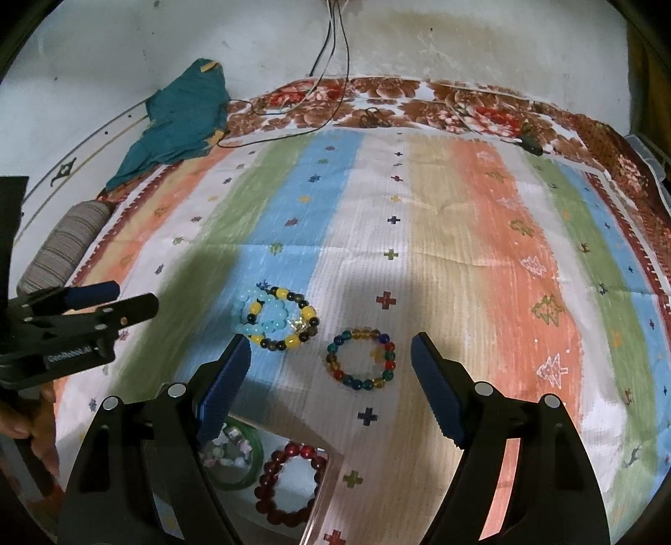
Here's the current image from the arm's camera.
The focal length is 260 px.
> Which object, the spot at (x=143, y=162) or the spot at (x=372, y=190), has more distance to the camera?
The spot at (x=143, y=162)
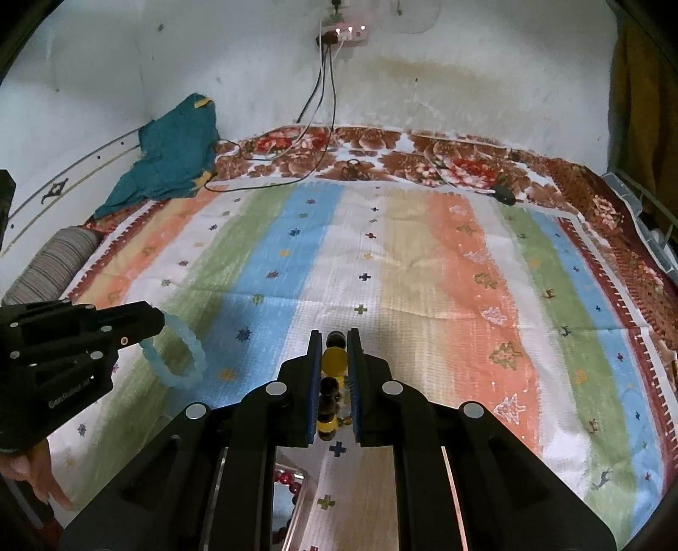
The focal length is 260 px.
> Which object, the spot at (x=202, y=182) or the spot at (x=234, y=129), has more distance to the camera?
The spot at (x=234, y=129)
